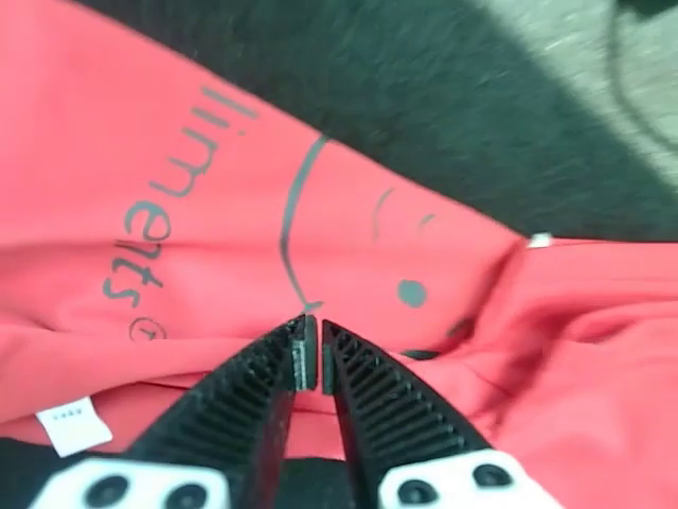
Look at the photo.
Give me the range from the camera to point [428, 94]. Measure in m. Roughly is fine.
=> 0.15m.
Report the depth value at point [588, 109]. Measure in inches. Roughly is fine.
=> 6in.
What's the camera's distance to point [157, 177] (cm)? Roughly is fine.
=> 14cm.
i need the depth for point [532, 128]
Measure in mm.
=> 148mm.
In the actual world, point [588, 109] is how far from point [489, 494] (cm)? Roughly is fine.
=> 12cm.
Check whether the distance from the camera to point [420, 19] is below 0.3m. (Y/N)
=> Y.
